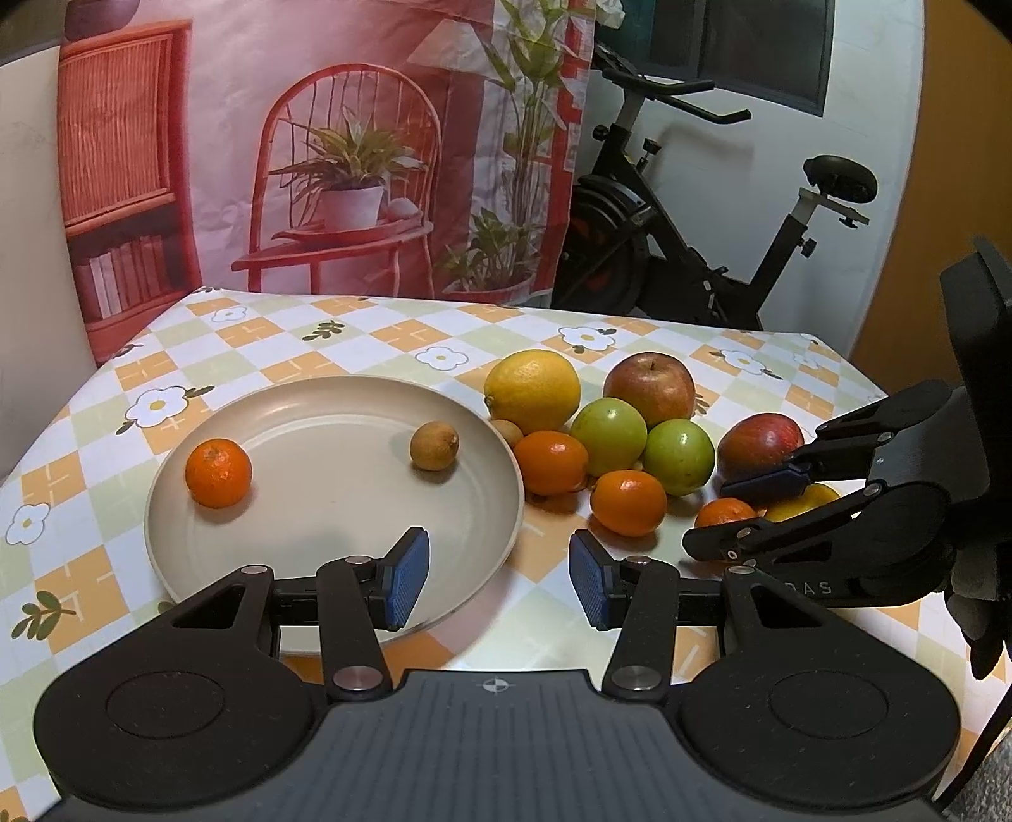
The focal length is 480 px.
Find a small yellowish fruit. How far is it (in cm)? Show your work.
Pixel: (434, 446)
Edges: (409, 446), (458, 446)
Size in pixels = 458 - 409 = 49 px
Real size ~ 2.7 cm
Distance = focal length * real size / size in pixels = 480 * 2.7 / 49 = 26.4 cm
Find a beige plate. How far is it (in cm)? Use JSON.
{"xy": [339, 486], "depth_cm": 24.9}
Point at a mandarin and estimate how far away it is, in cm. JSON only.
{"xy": [219, 469], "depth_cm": 21.0}
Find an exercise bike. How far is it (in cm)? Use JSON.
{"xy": [609, 272], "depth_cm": 136.9}
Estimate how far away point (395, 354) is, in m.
0.387
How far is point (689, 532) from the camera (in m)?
0.220
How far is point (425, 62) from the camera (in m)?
0.718
